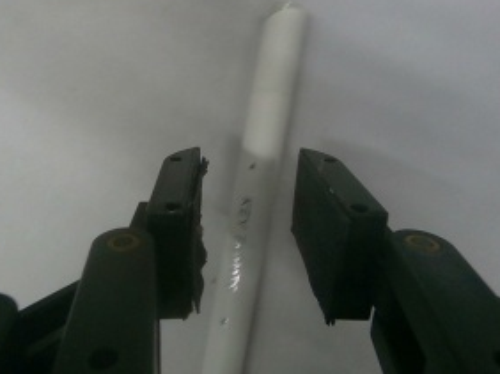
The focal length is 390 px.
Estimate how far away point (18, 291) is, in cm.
13.3
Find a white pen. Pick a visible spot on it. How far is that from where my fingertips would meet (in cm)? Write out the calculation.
Where the fingertips would meet: at (241, 183), depth ~ 11.2 cm
White pen: at (266, 124), depth ~ 11.9 cm
Forward = object depth - fingertip depth = 11.9 - 11.2 = 0.7 cm
Right of the fingertips ~ 0.9 cm
Down from the fingertips ~ -1.8 cm
Distance = sqrt(forward**2 + right**2 + down**2) = sqrt(0.7**2 + 0.9**2 + (-1.8)**2) = 2.1 cm
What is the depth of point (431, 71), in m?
0.13
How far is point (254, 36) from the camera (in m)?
0.13
